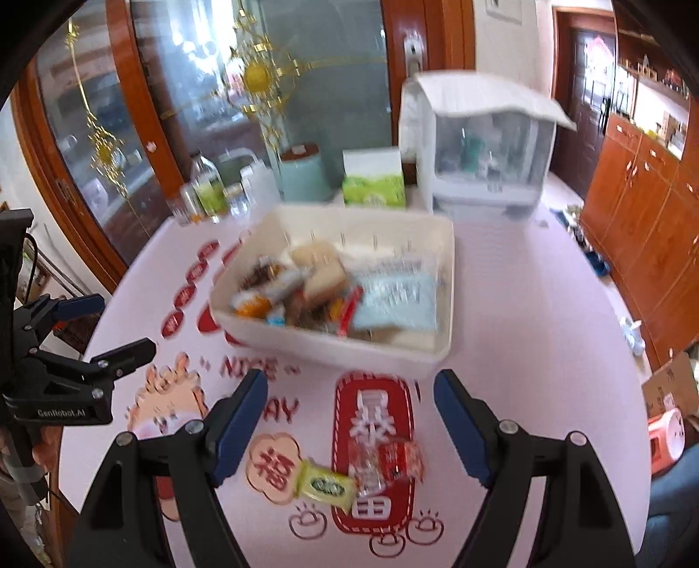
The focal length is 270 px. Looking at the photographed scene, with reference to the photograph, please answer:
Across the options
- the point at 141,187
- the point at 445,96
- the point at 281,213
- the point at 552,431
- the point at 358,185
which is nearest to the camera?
the point at 552,431

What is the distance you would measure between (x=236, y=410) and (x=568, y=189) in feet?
10.216

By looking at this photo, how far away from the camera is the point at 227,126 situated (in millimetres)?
496

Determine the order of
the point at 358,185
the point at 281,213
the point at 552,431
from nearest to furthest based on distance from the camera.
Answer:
the point at 552,431
the point at 281,213
the point at 358,185

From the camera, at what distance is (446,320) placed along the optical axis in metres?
0.269

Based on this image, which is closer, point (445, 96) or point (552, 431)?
point (552, 431)

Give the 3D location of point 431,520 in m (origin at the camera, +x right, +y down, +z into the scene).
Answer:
(0.087, 0.233, 0.204)

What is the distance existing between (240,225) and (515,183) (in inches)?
23.07

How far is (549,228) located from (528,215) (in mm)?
86

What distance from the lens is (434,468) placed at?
0.794 ft

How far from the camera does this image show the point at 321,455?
0.266 meters

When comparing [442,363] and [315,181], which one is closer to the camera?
[442,363]

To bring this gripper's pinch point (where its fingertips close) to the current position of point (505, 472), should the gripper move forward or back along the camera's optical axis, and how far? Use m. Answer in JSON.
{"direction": "back", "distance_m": 0.077}

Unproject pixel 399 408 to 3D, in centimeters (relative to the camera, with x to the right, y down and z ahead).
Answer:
(5.8, 12.6, 29.3)

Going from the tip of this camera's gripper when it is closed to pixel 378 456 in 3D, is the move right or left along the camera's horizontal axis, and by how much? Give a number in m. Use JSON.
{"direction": "right", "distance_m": 0.028}

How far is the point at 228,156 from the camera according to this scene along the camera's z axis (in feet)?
1.845

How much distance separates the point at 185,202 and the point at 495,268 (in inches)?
28.41

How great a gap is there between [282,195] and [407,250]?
331mm

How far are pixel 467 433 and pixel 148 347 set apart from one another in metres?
0.188

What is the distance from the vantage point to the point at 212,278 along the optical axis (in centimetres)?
46.8

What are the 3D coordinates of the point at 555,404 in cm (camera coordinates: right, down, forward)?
(27.0, 13.6, 25.5)

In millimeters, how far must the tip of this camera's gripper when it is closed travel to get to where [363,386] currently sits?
198

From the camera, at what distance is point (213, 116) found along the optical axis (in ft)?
1.539

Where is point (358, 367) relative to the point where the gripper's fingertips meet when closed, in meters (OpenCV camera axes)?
(0.008, 0.043, 0.184)

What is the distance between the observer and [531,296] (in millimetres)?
364

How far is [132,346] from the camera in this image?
5.10 inches

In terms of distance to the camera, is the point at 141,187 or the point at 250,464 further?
the point at 141,187
